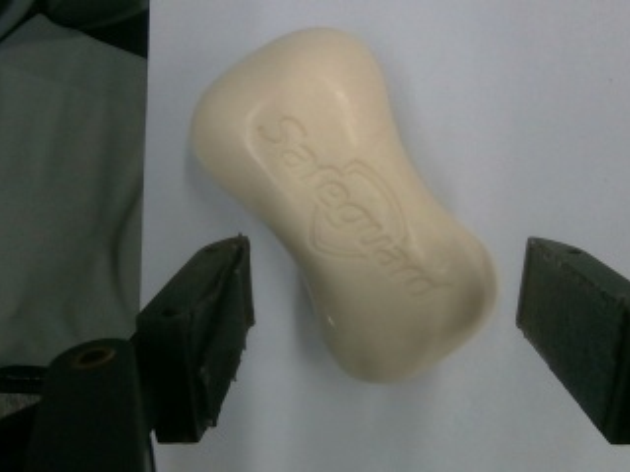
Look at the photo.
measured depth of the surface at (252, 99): 3.9 in
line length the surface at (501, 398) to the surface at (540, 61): 4.6 in
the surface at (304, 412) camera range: 5.8 in
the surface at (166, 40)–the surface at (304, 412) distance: 5.0 in
